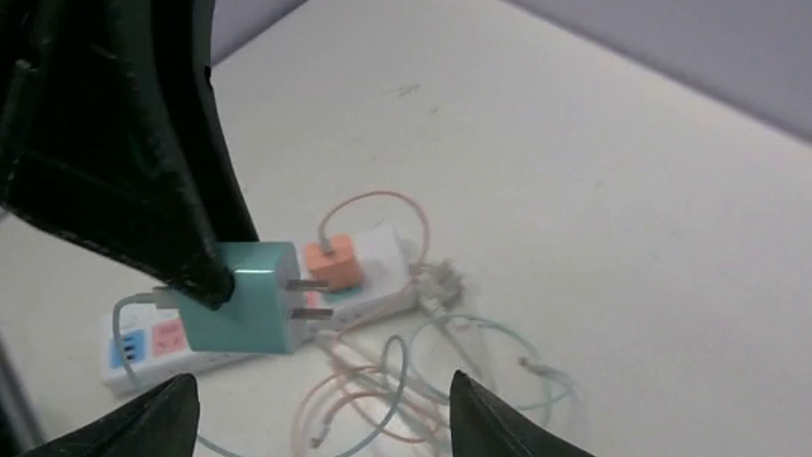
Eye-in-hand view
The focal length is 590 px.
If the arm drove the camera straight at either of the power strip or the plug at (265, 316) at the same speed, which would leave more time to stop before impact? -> the power strip
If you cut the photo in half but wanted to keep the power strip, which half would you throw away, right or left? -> right
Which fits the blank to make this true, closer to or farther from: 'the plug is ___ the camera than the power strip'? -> closer to
